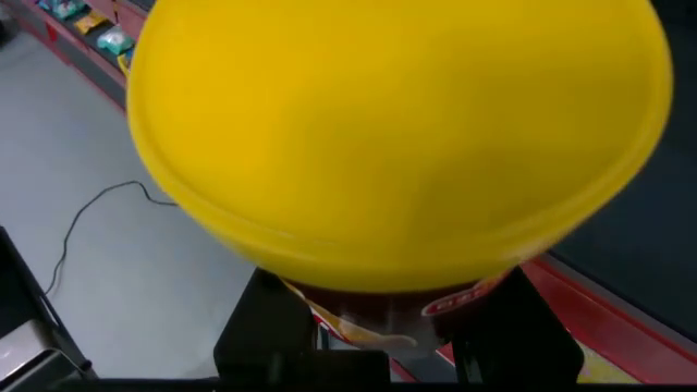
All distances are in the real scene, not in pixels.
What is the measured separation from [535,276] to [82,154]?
188.5 centimetres

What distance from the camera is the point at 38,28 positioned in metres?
1.826

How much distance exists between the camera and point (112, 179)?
1.497m

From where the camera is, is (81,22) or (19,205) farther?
(19,205)

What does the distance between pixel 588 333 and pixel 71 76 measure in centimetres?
236.5

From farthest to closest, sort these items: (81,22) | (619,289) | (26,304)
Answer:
(81,22)
(26,304)
(619,289)

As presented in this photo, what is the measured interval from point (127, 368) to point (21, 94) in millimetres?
1603

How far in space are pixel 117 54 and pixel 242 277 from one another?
0.790m

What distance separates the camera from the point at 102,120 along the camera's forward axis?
1666 millimetres

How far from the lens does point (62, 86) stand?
1813mm

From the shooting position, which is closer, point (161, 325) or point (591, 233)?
point (591, 233)

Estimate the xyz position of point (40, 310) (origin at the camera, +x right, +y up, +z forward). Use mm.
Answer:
(-400, -151, 468)

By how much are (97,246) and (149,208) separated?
0.230m

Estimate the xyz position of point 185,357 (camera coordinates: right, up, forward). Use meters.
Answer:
(-0.503, -0.507, 1.118)

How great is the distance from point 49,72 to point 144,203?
111.8 centimetres

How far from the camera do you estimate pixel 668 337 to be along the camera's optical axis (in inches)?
7.84

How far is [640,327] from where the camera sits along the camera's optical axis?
0.675 feet

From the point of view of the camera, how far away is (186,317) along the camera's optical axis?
3.864ft

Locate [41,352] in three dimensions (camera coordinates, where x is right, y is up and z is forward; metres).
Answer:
(-0.365, -0.187, 0.429)

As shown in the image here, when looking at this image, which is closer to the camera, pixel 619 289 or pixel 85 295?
pixel 619 289

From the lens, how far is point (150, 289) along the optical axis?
1248 millimetres

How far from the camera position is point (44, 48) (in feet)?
6.486

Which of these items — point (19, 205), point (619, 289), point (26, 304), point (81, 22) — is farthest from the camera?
point (19, 205)
